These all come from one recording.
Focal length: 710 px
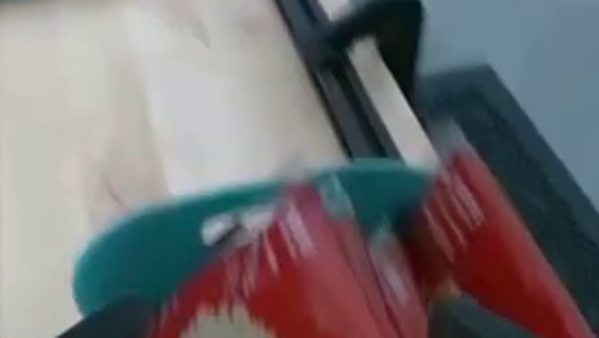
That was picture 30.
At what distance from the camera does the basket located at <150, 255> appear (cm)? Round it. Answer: 25 cm
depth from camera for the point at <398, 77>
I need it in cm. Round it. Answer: 43 cm
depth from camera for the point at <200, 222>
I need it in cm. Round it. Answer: 26 cm
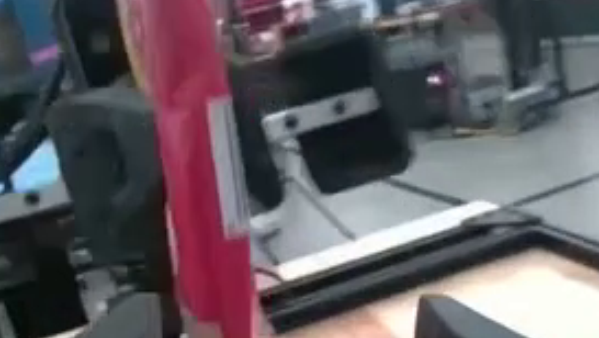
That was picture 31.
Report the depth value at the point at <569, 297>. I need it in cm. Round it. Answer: 61 cm
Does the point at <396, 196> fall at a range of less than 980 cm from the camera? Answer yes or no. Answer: Yes
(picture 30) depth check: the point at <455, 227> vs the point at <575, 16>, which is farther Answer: The point at <575, 16>
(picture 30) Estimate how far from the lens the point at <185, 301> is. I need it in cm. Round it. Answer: 25 cm
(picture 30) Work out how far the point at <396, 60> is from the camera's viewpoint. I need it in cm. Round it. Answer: 42 cm
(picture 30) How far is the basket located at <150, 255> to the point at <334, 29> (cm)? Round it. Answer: 21 cm
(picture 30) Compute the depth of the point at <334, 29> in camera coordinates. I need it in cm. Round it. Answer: 41 cm
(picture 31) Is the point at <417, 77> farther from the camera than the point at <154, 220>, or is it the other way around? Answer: The point at <417, 77>
